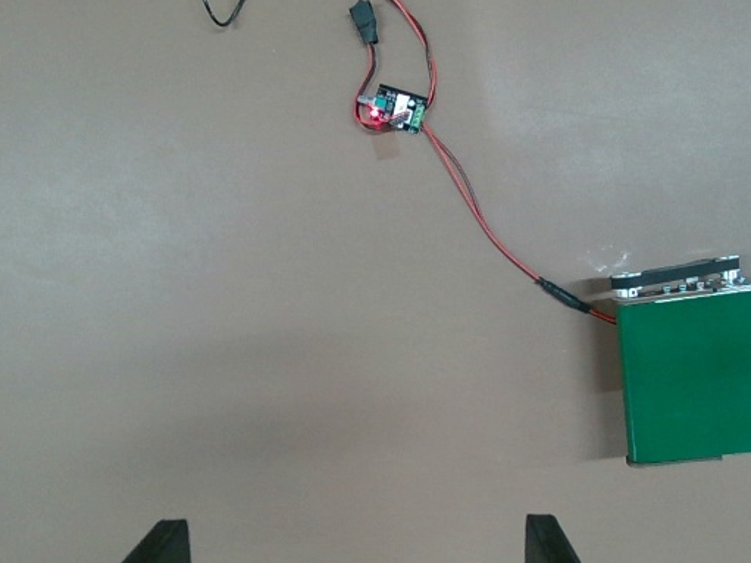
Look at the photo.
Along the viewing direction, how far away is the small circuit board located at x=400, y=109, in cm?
54.2 cm.

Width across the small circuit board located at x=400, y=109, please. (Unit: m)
0.034 m.

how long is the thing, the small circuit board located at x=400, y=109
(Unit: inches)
2.4 in.

